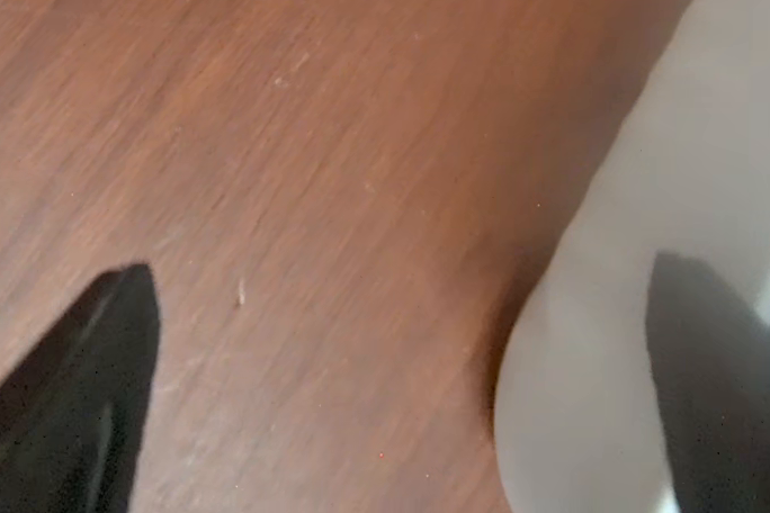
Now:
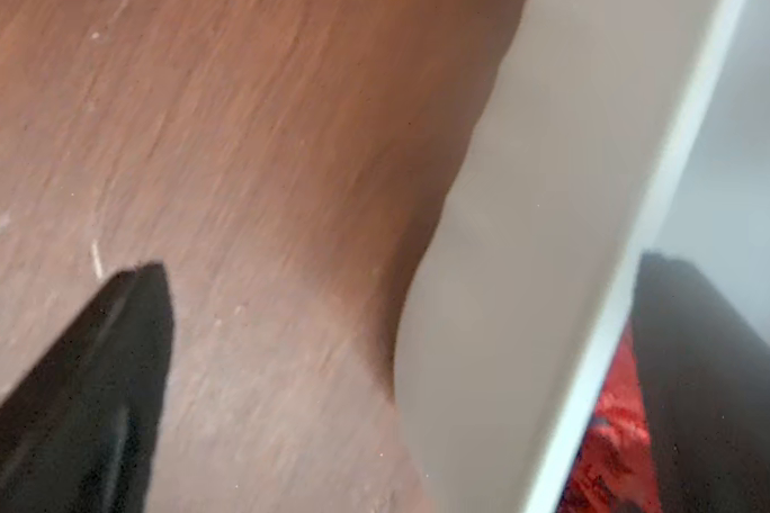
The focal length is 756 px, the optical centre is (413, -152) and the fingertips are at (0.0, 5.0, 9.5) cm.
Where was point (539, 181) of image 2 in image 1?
[610, 290]
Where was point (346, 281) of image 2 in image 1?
[438, 354]
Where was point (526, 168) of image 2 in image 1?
[601, 275]
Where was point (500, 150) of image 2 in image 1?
[581, 256]
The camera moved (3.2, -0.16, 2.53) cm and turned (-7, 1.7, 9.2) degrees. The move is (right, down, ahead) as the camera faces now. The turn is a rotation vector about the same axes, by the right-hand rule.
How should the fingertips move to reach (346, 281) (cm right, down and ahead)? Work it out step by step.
Match in image 1: (438, 354)
Lens distortion: small
Without the rotation = (438, 354) rotated by (7, -1.7, -9.2) degrees = (483, 222)
Shift in x = 483 − 346 = 137 px
Pixels from centre = 483 − 413 = 70 px
Depth = (focal length × move right − pixels from centre × move ahead) / shift = (756 × 3.2 − 70 × 2.53) / 137 = (2419.2 − 177.1) / 137 = 2242.1 / 137 = 16.4 cm
Right of the camera ≈ -1.5 cm
Down from the camera ≈ 8.8 cm
From the fingertips = (right, down, depth) − fingertips = (-1.5, 8.8, 16.4) − (0.0, 5.0, 9.5) = (-1.5, 3.8, 6.9) cm
Between the fingers? no
